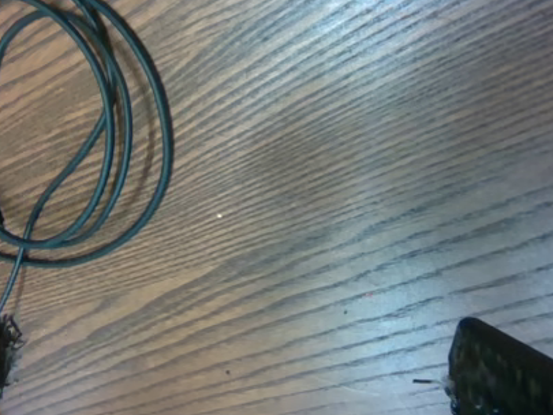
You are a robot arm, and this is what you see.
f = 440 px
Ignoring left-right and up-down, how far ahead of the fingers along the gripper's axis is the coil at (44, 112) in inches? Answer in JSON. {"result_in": 5.7}
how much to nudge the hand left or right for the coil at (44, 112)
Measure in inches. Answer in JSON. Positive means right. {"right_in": -3.9}
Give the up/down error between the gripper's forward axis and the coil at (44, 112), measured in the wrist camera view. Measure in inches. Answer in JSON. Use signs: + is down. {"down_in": -0.3}
